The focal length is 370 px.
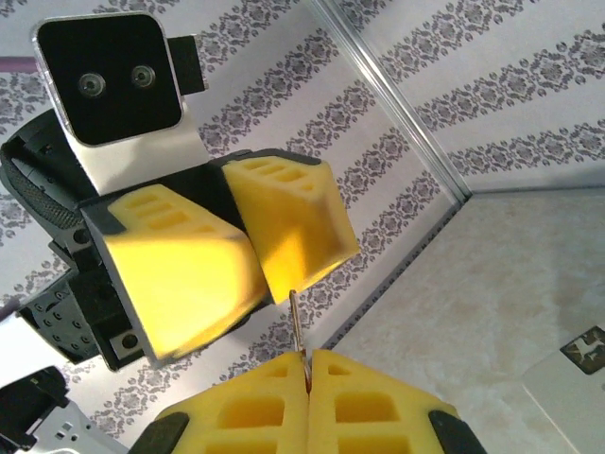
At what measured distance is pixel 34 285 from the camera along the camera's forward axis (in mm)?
663

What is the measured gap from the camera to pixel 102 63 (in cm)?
13.2

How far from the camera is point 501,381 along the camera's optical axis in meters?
0.456

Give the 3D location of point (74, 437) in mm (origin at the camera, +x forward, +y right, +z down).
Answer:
(401, -249, 225)

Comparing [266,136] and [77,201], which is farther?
[266,136]

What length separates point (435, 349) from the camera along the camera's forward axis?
1.883 ft

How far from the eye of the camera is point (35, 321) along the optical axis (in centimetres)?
25.0

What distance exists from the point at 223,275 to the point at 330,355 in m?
0.031

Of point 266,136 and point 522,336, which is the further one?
point 266,136

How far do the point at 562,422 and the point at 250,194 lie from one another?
32.9 centimetres

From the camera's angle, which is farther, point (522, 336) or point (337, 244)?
point (522, 336)

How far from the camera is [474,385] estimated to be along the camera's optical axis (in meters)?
0.478

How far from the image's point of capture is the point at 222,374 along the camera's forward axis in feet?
2.583

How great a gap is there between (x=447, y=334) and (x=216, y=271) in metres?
0.573

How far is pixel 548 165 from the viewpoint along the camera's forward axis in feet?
2.200

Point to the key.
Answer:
[297,317]

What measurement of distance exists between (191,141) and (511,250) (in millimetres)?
621

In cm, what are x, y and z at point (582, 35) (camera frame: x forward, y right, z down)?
(48.4, 36.8, -25.7)
